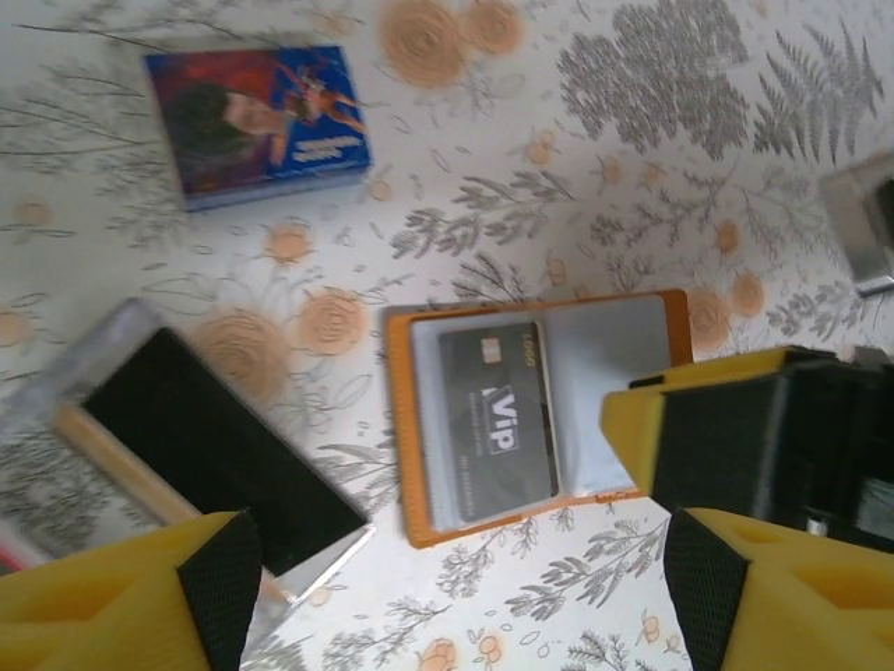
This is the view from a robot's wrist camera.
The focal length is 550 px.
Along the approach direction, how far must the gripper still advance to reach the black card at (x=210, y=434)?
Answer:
6cm
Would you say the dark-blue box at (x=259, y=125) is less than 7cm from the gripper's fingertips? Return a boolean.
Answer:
false
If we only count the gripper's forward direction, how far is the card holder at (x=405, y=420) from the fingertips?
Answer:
13cm
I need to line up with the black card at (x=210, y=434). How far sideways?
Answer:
7cm to the left
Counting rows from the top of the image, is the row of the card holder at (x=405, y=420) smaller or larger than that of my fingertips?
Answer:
smaller
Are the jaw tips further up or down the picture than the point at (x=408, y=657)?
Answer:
up
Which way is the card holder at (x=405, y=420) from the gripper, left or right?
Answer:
left
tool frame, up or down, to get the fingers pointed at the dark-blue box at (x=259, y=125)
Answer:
up
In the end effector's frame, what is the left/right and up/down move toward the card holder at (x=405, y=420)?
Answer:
2cm to the left, 7cm down
